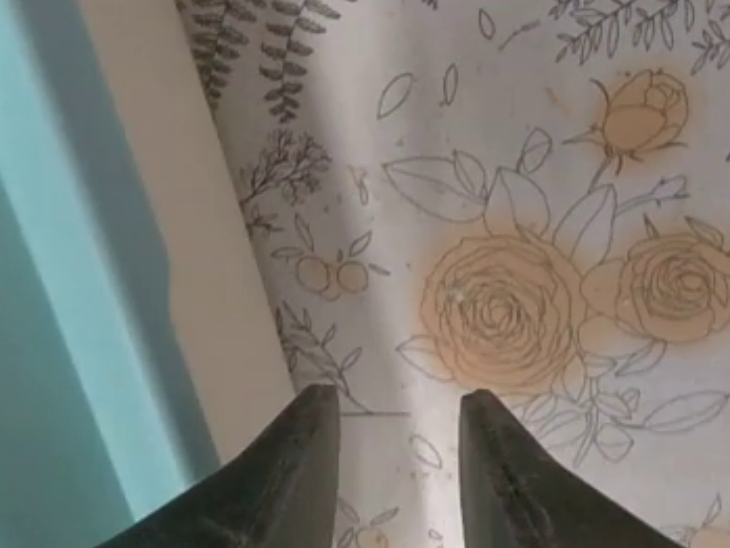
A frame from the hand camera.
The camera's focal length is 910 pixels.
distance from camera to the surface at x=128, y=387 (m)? Roughly 0.137 meters.
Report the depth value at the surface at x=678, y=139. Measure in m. Roughly 0.193 meters.
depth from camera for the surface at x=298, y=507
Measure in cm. Roughly 10.0 centimeters.
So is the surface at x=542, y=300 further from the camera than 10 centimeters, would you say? Yes.
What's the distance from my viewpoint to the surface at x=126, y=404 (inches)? Roughly 5.4 inches.
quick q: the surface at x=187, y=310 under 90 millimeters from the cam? No.
